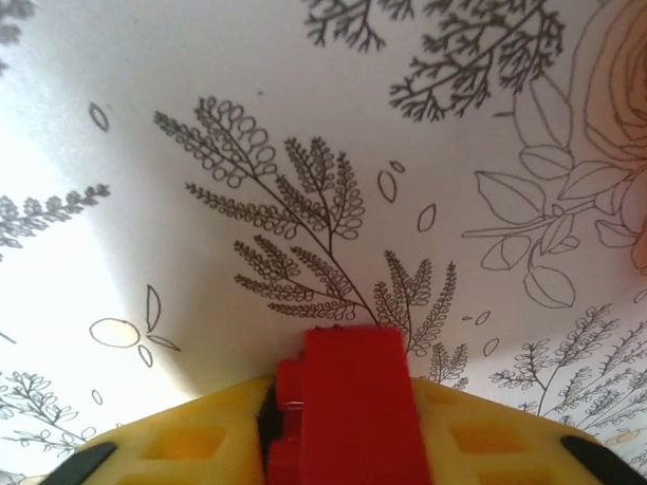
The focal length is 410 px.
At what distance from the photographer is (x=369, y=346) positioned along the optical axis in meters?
0.079

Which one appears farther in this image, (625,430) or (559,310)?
(625,430)

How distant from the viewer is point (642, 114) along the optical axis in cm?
6.2

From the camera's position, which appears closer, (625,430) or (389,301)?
(389,301)

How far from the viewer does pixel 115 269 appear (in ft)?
0.211

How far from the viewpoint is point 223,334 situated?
7.8 cm

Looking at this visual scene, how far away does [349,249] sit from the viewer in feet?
0.229

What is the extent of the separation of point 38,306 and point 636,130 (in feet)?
0.327

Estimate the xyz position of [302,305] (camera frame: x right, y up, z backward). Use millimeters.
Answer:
(-4, -12, -77)

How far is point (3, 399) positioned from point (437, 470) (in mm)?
81

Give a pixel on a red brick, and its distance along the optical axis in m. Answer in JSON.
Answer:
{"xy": [347, 423], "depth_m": 0.065}

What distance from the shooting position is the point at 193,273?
6.7 cm

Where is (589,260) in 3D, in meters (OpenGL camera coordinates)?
(0.054, -0.004, -0.083)

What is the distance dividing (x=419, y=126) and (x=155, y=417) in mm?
64

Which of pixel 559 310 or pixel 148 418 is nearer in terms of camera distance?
pixel 148 418

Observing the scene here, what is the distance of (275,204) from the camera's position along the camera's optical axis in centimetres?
6.1

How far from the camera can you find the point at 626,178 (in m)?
0.070

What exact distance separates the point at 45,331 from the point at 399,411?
0.061 metres
